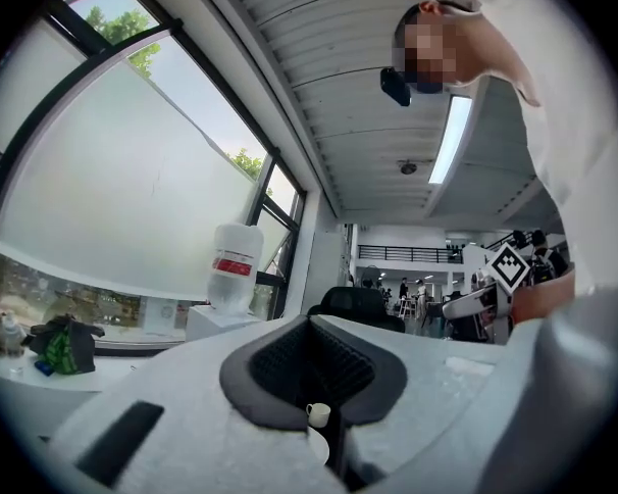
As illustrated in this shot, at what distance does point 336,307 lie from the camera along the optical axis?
0.817 metres

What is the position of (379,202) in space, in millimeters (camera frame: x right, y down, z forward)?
(1401, -868, 2819)

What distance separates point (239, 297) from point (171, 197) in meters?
0.808

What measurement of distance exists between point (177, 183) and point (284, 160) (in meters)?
1.364

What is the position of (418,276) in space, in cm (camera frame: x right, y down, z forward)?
(444.4, 121.3, 548.9)

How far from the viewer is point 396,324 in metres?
0.652

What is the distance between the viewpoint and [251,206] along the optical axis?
4.763 feet

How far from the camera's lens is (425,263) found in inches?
214.31

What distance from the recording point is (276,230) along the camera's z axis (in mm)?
1986

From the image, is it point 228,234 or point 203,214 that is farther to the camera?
point 203,214

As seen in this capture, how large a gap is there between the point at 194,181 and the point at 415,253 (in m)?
7.125

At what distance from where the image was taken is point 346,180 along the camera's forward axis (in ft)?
7.906

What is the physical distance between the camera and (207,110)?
838 millimetres

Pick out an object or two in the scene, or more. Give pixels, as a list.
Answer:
- cup (317, 414)

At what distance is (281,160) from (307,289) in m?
1.705

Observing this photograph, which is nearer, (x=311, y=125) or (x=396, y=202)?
(x=311, y=125)

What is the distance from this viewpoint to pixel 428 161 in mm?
1641

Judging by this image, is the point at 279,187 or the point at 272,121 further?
the point at 279,187
